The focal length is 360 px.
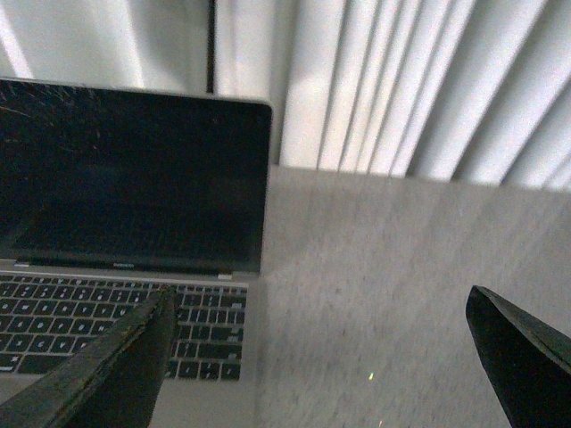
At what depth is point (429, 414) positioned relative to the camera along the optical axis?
321mm

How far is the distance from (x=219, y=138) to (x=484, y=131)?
1.590 ft

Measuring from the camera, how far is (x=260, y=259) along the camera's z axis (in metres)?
0.396

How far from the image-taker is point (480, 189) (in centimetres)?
61.1

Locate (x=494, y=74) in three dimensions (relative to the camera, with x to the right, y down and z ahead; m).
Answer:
(0.285, -0.196, 0.480)

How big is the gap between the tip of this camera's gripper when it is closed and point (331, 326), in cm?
29.6

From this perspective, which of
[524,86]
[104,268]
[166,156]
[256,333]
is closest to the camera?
[166,156]

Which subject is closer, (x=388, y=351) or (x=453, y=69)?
(x=388, y=351)

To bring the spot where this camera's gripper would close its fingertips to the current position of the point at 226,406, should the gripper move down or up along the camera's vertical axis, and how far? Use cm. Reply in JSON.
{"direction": "down", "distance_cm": 14.1}

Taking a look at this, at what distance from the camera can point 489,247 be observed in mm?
502

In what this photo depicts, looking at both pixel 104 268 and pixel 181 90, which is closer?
pixel 104 268

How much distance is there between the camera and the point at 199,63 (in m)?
0.526

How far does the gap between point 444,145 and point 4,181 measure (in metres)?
0.586

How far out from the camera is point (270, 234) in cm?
47.3

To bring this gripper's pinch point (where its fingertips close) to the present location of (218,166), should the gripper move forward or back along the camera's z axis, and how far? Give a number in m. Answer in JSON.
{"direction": "forward", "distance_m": 0.206}

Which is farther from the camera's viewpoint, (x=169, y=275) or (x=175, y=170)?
(x=169, y=275)

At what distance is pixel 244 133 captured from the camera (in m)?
0.284

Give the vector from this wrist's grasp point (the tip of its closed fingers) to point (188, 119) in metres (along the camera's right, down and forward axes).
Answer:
(-0.083, -0.099, 0.175)

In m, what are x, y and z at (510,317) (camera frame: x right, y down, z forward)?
(0.053, 0.023, 0.083)

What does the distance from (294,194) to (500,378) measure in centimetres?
46.2

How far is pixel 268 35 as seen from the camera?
1.501 ft

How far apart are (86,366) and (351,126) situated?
0.525 metres

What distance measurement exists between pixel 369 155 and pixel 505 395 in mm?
526

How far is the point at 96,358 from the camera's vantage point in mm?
67

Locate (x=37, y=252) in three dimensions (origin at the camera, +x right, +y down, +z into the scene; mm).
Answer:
(-271, 38, 383)

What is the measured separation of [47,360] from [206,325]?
14.2 cm

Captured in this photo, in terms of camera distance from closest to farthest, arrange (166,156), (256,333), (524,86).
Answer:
(166,156) < (256,333) < (524,86)
